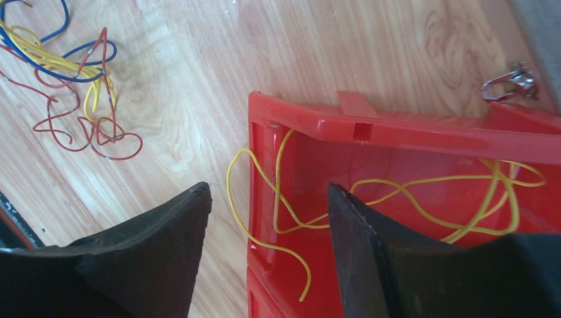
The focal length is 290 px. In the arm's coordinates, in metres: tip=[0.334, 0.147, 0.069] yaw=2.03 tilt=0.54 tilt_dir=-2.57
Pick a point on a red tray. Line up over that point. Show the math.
Red tray: at (410, 128)
Going straight down, the gripper lands at: (268, 185)
Offset right in the picture ≈ 0.058 m
Offset up in the picture ≈ 0.041 m
Picture right, in the arm's axes = (cos(yaw), sin(yaw)) = (cos(2.03), sin(2.03)) = (-0.443, 0.896)
Picture up, in the arm's axes = (-sin(yaw), cos(yaw)) = (-0.896, -0.443)
Move = offset right × picture right + offset up × picture up = 0.058 × (-0.443, 0.896) + 0.041 × (-0.896, -0.443) = (-0.062, 0.034) m
Target = tip + move = (0.334, 0.147) + (-0.062, 0.034) = (0.272, 0.181) m
Distance to move = √((-0.062)² + 0.034²) = 0.071 m
Lined up to begin with (within 0.02 m)? 0.071 ≥ 0.02, so no
